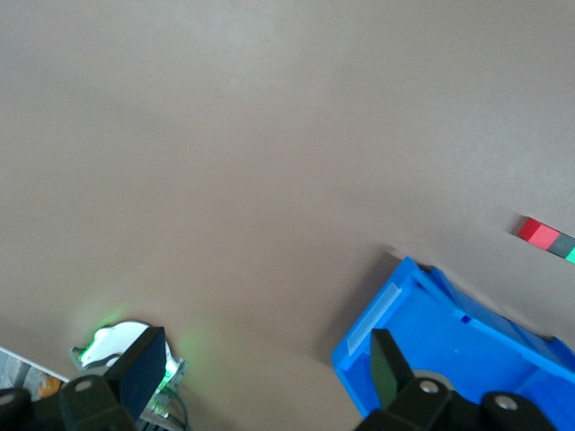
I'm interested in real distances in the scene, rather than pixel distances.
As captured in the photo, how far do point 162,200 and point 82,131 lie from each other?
0.190 m

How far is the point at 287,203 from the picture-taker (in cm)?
62.2

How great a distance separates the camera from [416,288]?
0.628 meters

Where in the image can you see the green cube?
[571, 254]

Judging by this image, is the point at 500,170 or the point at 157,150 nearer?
the point at 500,170

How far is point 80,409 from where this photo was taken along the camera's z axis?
0.093 metres

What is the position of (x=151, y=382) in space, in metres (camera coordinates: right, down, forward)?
(-0.055, 0.064, 0.136)

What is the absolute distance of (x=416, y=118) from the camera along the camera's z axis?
55.4 centimetres

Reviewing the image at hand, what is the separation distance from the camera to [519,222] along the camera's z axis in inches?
22.86

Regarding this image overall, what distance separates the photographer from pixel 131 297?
72.5cm

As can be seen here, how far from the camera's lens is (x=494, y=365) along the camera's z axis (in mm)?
654

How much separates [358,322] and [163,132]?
1.625 feet

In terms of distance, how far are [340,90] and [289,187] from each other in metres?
0.181

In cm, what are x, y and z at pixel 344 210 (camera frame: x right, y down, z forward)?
(9.5, -1.5, 61.3)

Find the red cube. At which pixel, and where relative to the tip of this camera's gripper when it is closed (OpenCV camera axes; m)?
(538, 232), offset (0.416, -0.041, 0.400)

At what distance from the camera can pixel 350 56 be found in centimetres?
54.0

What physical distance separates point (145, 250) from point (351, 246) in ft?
1.315

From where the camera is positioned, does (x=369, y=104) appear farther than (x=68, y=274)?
No
